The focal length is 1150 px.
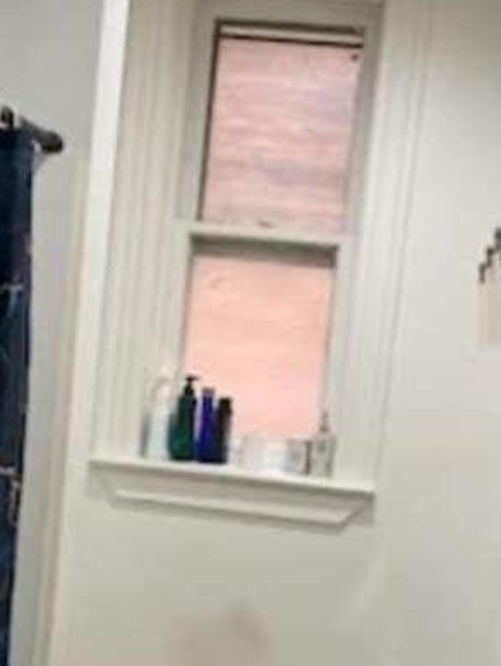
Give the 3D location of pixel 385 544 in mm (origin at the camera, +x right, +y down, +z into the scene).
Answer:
(345, 541, 2885)

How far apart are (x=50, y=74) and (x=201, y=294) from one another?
1.29 meters

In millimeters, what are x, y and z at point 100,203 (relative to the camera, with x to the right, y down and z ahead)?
(-250, -212, 1969)

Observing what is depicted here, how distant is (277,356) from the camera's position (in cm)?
312

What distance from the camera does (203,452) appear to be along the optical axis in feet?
9.85

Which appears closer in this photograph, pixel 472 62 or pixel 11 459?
pixel 11 459

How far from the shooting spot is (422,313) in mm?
2929

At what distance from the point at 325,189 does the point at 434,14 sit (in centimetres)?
51

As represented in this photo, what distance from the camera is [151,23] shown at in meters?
3.10

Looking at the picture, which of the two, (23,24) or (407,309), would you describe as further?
(407,309)

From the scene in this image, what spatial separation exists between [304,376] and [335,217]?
431 mm

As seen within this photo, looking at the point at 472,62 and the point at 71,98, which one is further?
the point at 472,62

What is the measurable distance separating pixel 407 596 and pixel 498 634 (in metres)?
0.25

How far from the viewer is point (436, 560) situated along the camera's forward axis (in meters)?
2.85

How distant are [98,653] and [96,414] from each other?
2.10ft

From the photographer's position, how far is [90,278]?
195 cm

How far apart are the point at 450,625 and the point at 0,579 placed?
4.85ft

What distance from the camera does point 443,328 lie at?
2.92m

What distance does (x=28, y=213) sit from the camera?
1.78 metres

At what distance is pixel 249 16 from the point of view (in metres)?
3.16

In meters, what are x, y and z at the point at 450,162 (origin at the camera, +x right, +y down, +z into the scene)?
(0.50, -0.42, 2.94)
